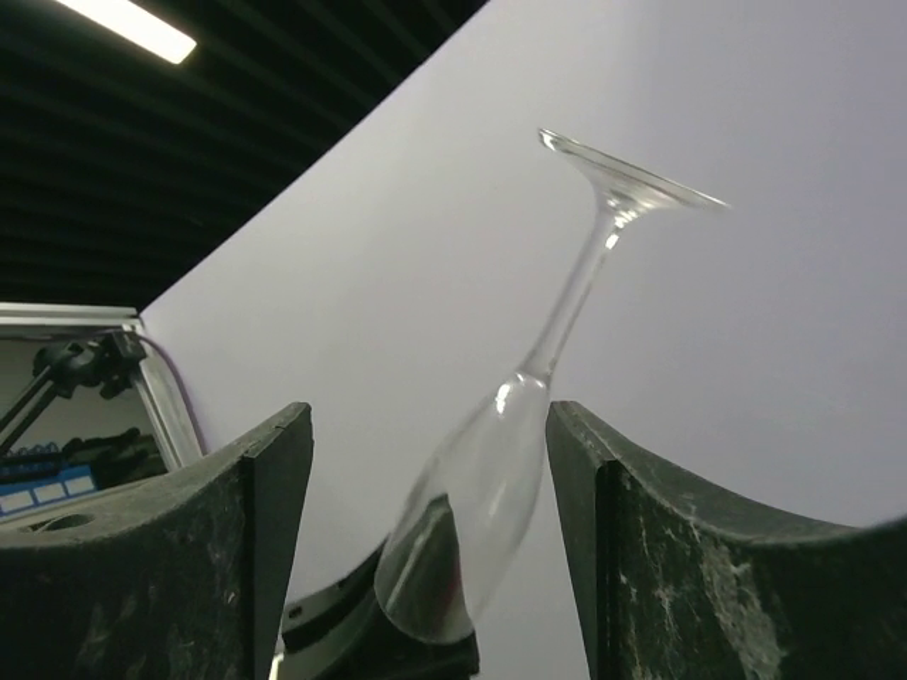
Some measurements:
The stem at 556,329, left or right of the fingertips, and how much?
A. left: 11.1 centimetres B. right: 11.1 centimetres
B. right: 11.1 centimetres

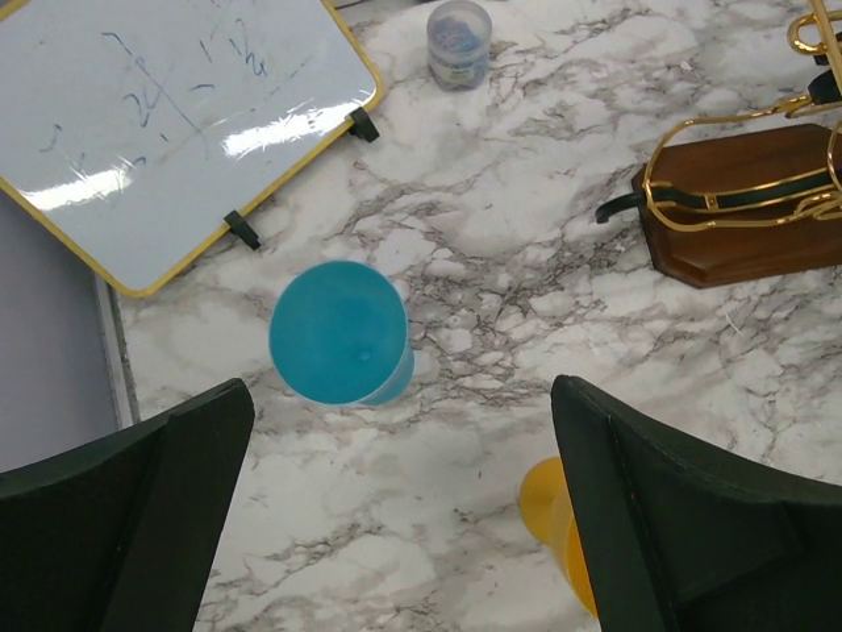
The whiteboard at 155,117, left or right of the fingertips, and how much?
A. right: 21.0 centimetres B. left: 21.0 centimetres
B. left: 21.0 centimetres

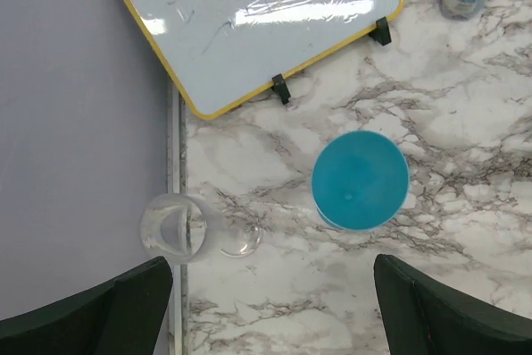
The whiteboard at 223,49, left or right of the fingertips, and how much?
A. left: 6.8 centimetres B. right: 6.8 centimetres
A. left: 6.8 centimetres

